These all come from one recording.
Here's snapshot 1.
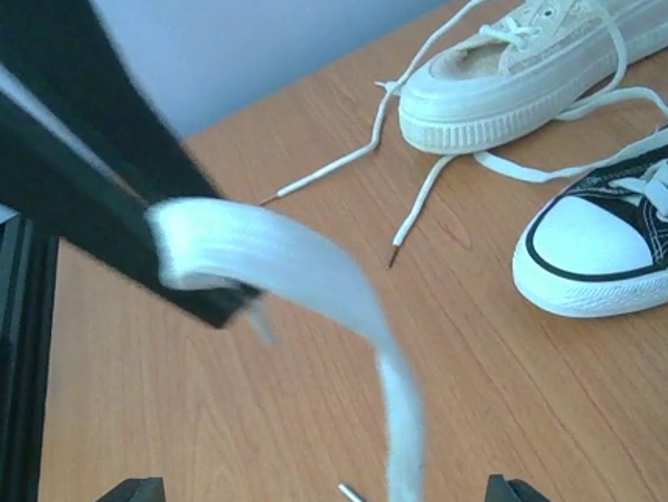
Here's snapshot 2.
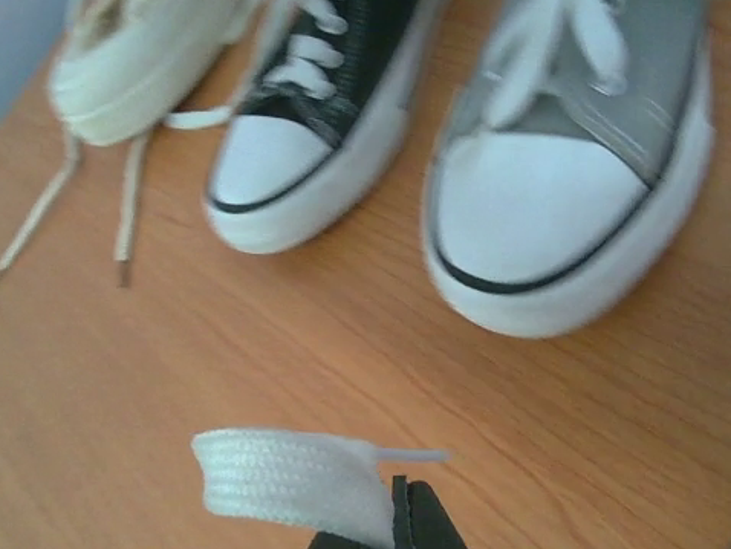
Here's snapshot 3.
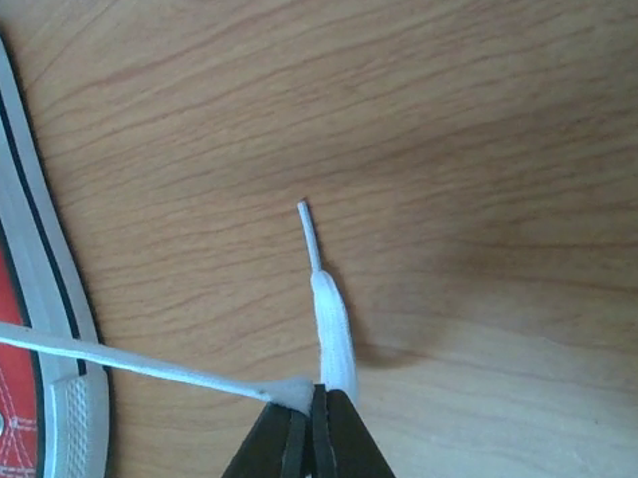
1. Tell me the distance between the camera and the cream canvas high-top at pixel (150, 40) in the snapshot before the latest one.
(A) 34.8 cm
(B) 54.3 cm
(A) 34.8 cm
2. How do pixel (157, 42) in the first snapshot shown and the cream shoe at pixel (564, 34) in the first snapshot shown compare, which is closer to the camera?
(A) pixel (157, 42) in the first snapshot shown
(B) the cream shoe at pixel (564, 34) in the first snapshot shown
(B) the cream shoe at pixel (564, 34) in the first snapshot shown
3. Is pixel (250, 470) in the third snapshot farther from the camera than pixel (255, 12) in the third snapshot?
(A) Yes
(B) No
(B) No
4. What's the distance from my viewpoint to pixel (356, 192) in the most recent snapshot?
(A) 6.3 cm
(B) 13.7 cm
(B) 13.7 cm
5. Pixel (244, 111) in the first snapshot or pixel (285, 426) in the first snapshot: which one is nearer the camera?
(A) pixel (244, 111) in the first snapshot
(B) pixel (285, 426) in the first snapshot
(B) pixel (285, 426) in the first snapshot
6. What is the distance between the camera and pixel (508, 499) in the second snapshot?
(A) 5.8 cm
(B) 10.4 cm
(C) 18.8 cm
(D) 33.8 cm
(C) 18.8 cm
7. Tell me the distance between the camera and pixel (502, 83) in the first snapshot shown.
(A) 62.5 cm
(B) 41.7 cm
(B) 41.7 cm
